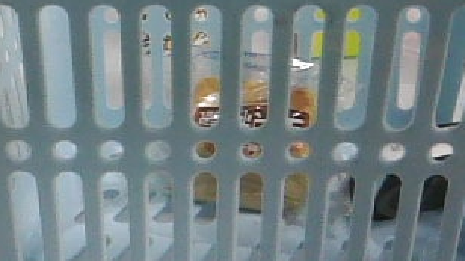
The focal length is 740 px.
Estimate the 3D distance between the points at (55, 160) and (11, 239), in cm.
4.8
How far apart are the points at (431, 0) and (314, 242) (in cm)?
11.5
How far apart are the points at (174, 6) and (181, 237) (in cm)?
10.6
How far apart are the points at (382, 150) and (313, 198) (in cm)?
3.6
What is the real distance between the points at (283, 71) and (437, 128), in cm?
6.8
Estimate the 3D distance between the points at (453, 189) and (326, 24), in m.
0.094
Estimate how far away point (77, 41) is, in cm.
28.1
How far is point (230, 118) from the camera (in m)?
0.295
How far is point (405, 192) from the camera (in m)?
0.310
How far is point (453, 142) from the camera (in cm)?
29.9
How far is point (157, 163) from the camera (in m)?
0.306
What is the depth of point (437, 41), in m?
0.277
